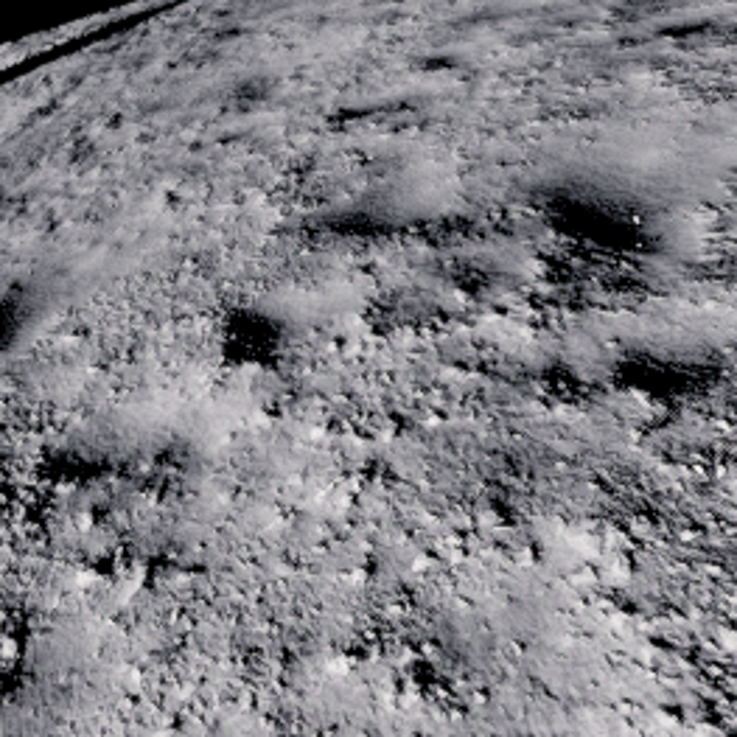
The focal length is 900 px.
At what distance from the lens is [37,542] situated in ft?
13.7

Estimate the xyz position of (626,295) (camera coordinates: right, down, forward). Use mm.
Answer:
(1183, -340, 3964)

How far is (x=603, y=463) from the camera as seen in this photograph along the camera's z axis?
3.22m

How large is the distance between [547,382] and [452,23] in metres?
6.23

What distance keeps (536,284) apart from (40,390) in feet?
9.47

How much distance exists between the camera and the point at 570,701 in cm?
257

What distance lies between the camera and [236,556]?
3.59 meters

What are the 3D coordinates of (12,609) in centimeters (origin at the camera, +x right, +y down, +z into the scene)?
(-136, 91, 386)

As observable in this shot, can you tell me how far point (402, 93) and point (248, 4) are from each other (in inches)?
351

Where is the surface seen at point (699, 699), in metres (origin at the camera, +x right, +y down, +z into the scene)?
(0.89, 0.87, 2.43)

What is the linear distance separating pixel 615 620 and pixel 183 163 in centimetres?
648

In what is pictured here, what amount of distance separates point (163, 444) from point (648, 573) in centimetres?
244

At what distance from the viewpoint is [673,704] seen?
2444 mm

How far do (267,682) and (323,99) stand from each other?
624 centimetres

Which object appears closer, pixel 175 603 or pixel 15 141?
pixel 175 603

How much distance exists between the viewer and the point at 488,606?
2939 millimetres

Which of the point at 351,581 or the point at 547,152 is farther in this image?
the point at 547,152

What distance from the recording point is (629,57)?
632 centimetres

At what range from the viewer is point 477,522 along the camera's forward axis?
3.24m

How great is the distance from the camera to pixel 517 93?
21.4ft

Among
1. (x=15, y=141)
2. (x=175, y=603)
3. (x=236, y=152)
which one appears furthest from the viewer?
(x=15, y=141)

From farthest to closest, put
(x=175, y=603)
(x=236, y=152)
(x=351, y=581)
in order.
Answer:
(x=236, y=152)
(x=175, y=603)
(x=351, y=581)

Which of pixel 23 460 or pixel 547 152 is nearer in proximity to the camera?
pixel 23 460
